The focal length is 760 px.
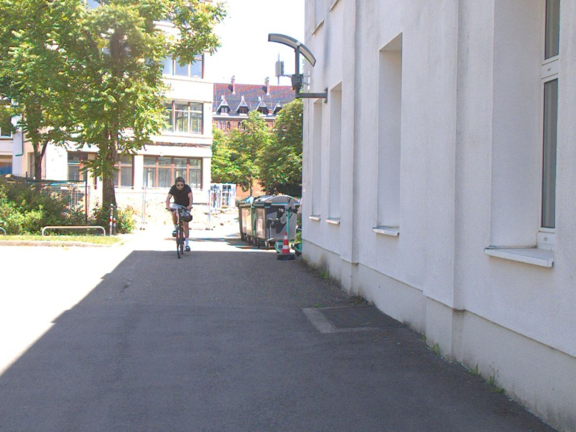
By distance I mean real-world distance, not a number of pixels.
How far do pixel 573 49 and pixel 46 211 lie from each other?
2404 centimetres

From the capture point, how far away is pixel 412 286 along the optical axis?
851cm

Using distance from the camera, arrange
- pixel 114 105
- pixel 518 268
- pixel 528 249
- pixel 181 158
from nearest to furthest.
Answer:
pixel 518 268 → pixel 528 249 → pixel 114 105 → pixel 181 158

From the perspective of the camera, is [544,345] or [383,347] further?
[383,347]

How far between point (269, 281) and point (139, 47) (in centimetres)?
1563

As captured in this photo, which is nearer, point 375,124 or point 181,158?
point 375,124

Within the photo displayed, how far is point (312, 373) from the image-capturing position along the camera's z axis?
651 cm

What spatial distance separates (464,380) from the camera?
20.8 feet

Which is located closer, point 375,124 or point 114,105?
point 375,124

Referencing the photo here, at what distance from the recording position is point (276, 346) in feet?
25.2

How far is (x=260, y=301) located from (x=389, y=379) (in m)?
4.49

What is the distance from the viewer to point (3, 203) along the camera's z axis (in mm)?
26250

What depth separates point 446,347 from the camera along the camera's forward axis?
23.3 feet

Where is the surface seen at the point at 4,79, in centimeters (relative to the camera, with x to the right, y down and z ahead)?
(-1034, -475, 2728)

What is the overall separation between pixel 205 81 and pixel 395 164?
51242 millimetres

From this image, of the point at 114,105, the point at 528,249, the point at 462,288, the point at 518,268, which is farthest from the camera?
the point at 114,105

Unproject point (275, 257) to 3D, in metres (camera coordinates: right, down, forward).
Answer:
(-0.29, 0.93, 17.96)

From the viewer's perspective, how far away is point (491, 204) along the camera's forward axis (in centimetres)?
629

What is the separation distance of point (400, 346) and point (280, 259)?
1004cm

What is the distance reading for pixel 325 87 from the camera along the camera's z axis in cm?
1433

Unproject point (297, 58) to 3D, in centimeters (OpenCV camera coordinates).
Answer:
(18, -275, 1388)

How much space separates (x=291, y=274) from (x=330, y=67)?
3708 mm

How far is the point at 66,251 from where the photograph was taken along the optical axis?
18.9 metres
